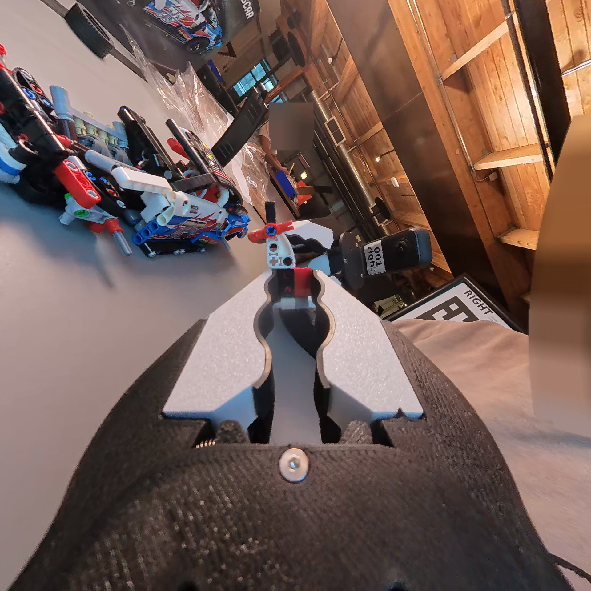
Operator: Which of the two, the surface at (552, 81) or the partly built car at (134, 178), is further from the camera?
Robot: It would be the surface at (552, 81).
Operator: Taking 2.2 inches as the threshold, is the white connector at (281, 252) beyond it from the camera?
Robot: yes
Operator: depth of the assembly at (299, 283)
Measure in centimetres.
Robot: It's roughly 14 centimetres from the lens.
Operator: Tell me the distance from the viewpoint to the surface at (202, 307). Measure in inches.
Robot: 8 inches from the camera.
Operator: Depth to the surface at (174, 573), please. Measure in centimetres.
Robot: Roughly 4 centimetres from the viewpoint.
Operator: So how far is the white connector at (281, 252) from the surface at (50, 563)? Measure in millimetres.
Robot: It's about 118 millimetres.
